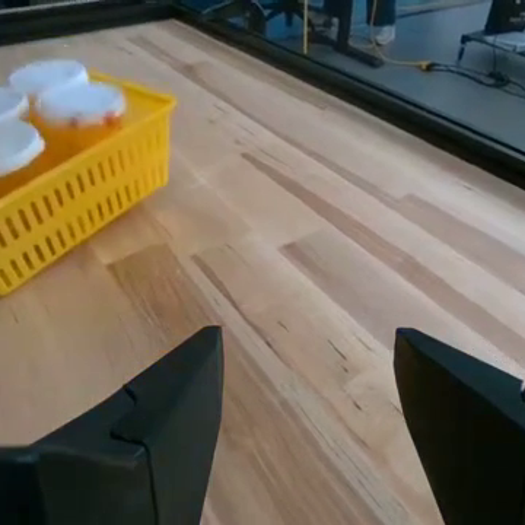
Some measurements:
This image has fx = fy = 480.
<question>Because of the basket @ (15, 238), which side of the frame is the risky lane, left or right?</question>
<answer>Left</answer>
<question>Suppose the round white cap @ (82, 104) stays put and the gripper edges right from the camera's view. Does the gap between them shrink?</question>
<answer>No</answer>
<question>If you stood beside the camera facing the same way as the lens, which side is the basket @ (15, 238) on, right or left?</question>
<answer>Left</answer>
